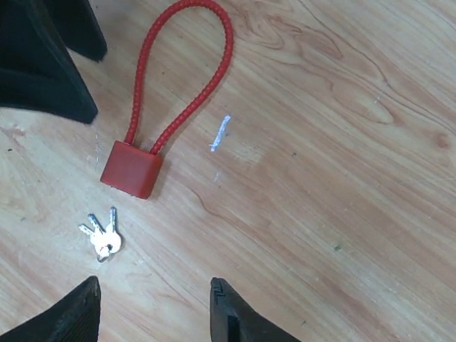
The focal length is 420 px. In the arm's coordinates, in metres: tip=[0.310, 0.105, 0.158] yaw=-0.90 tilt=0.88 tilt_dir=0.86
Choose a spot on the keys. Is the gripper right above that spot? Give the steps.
Keys: pixel (101, 236)
Where the gripper would land: (211, 258)
Gap right in the picture ~ -0.081 m
Gap up in the picture ~ 0.016 m
Picture right, in the arm's axes = (cos(yaw), sin(yaw)) = (cos(-0.90), sin(-0.90)) = (0.622, -0.783)
Picture up, in the arm's axes = (-sin(yaw), cos(yaw)) = (0.783, 0.622)
Move = gap right * picture right + gap up * picture up = -0.081 * (0.622, -0.783) + 0.016 * (0.783, 0.622) = (-0.038, 0.073) m
Target = tip + move = (0.310, 0.105) + (-0.038, 0.073) = (0.272, 0.178) m
Length of the move = sqrt((-0.038)**2 + 0.073**2) = 0.082 m
Lined up (within 0.02 m)? 0.082 >= 0.02, so no
